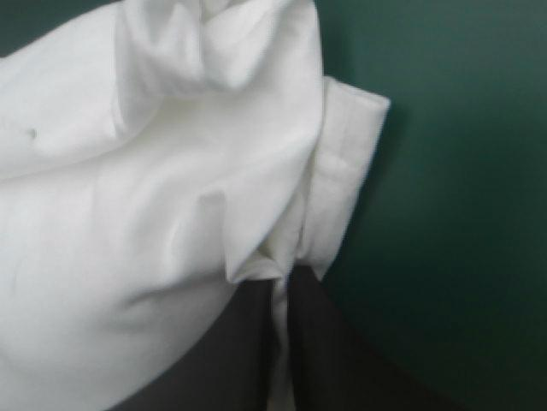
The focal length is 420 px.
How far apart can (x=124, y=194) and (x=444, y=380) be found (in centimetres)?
9.8

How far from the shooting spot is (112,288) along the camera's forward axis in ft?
0.38

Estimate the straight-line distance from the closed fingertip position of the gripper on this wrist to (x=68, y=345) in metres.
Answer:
0.06

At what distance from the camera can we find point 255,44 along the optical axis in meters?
0.11

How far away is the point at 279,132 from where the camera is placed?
109 mm

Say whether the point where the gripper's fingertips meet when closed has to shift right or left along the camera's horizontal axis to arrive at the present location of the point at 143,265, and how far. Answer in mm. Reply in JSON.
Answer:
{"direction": "left", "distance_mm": 36}

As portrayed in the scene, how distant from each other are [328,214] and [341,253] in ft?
0.05

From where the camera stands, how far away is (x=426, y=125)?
0.11 m

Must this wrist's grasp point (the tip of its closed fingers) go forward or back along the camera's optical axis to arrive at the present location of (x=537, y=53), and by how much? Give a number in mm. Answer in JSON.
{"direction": "back", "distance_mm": 28}

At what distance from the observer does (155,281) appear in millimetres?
113

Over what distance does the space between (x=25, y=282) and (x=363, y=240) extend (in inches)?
3.89

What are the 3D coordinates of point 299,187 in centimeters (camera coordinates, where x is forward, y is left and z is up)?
(11.0, -0.7, -0.1)

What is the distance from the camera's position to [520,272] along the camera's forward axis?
0.10 meters

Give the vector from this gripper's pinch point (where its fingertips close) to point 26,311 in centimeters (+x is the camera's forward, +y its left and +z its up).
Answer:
(0.3, 7.4, -0.5)

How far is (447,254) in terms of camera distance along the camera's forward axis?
107mm

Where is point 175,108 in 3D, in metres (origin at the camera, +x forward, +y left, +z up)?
(0.114, 0.026, 0.021)

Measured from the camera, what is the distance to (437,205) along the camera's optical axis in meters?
0.11

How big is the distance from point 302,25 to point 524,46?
0.167 ft

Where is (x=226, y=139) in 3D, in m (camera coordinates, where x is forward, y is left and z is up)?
(0.113, 0.012, 0.012)

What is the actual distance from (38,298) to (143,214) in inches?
1.67

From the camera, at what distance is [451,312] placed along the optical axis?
10.8cm

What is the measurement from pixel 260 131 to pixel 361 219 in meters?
0.04
